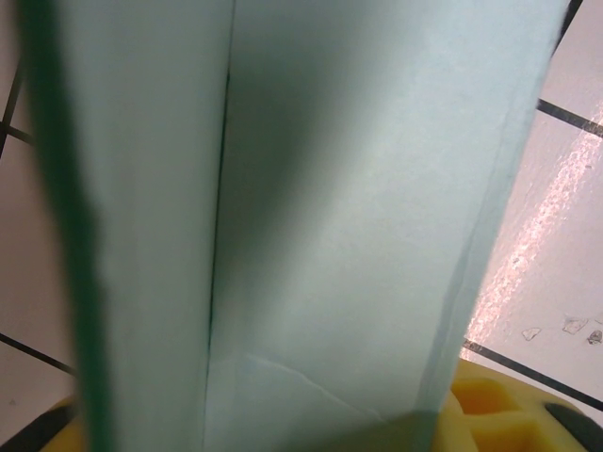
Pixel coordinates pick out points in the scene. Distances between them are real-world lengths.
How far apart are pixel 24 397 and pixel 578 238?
271mm

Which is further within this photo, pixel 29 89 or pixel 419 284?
pixel 29 89

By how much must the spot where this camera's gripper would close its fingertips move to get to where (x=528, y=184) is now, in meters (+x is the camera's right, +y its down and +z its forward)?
(0.090, -0.052, 0.054)

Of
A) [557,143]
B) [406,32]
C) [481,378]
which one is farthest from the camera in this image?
[557,143]

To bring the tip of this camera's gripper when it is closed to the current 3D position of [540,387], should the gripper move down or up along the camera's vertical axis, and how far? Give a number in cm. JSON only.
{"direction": "down", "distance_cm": 3.5}

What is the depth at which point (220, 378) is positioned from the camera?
61mm

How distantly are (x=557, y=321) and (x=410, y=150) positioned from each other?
149 mm

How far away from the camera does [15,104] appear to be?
0.546 ft

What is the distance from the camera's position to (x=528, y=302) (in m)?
0.155

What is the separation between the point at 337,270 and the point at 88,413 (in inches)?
1.88

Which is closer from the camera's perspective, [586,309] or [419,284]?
[419,284]

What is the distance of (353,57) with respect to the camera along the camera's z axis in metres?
0.048

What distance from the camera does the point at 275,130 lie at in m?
0.052

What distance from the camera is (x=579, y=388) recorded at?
158mm

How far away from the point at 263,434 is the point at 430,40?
6.4cm

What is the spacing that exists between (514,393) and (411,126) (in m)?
0.052

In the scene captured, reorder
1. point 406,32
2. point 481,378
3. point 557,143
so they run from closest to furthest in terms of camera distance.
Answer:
point 406,32 → point 481,378 → point 557,143

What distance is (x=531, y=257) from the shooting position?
15.2cm

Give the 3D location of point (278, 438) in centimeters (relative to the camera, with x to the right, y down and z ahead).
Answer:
(-0.4, 3.5, 6.1)

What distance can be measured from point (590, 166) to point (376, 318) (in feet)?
0.460

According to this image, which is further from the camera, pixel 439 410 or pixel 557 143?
pixel 557 143

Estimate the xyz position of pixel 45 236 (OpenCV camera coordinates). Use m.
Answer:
(-0.121, 0.004, 0.175)

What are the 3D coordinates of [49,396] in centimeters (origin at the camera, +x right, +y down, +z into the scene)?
(-12.8, 8.7, 18.9)

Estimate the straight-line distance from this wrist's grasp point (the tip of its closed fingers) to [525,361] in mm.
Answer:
118

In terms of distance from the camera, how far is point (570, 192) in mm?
147

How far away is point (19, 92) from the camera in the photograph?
6.51 inches

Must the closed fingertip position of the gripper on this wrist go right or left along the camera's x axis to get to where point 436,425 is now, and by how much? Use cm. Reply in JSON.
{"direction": "right", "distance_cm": 2.0}
